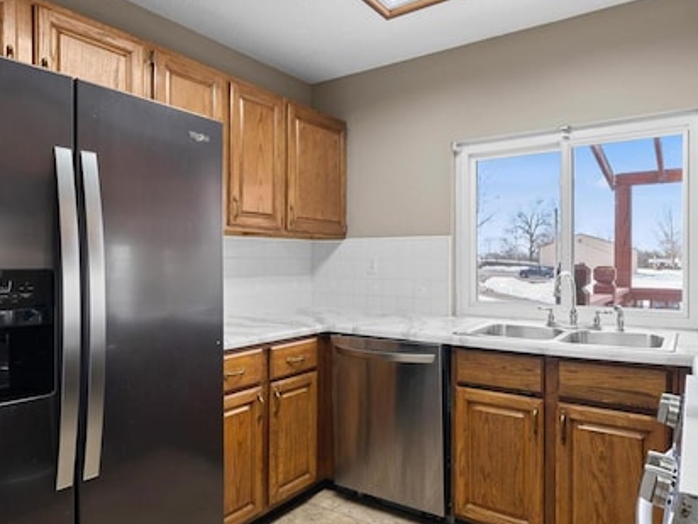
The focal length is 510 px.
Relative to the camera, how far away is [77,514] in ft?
4.69

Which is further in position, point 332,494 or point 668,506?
point 332,494

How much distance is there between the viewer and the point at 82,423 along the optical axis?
1418 mm

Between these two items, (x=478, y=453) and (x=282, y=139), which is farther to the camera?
(x=282, y=139)

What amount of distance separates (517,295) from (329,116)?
1596mm

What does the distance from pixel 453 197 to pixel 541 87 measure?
0.73 m

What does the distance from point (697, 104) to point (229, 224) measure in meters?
2.22

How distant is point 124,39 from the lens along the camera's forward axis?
2.12 m

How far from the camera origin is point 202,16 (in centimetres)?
258

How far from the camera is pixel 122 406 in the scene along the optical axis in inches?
60.0

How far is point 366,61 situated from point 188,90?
1225mm

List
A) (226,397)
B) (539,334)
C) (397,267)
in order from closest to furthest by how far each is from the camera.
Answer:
(226,397), (539,334), (397,267)

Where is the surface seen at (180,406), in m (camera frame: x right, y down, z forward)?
(-0.56, 0.48, 1.69)

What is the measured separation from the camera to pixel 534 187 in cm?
281

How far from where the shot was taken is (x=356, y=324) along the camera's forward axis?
254 centimetres

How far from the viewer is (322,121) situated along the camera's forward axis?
10.4 feet

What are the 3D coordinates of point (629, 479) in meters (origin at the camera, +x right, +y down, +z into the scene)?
(1.03, 0.80, 1.86)

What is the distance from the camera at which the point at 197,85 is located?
2.41 meters

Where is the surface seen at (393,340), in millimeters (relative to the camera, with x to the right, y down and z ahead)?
(208, 363, 2367)

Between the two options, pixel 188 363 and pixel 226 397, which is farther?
pixel 226 397

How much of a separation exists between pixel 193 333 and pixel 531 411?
136 centimetres

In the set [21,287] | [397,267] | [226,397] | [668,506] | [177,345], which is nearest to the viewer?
[668,506]

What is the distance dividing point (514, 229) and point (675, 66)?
1.04m
